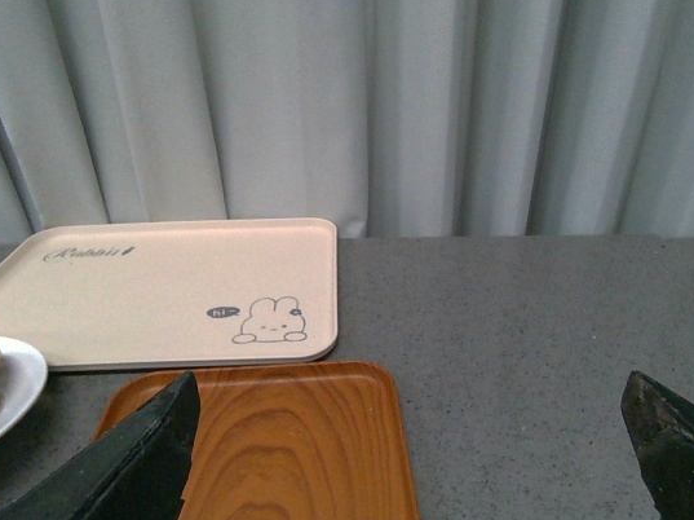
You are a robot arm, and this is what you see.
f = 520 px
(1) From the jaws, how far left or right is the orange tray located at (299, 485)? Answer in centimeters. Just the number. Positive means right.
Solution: -4.8
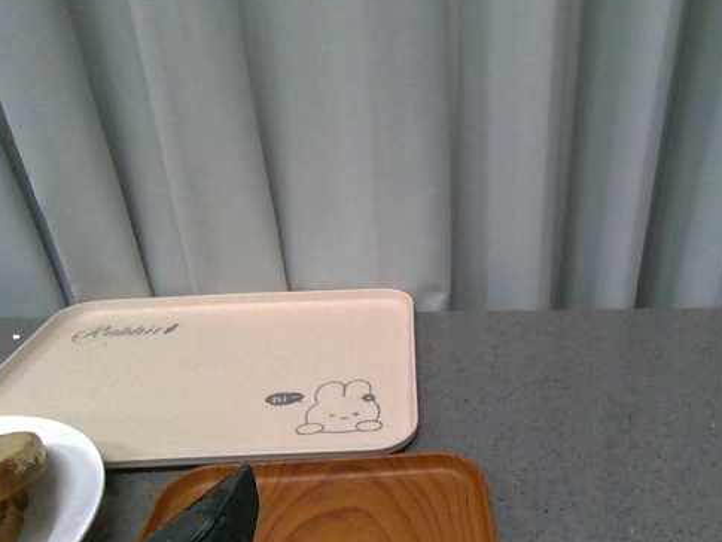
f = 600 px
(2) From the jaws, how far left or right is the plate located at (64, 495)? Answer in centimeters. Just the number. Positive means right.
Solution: -26.1
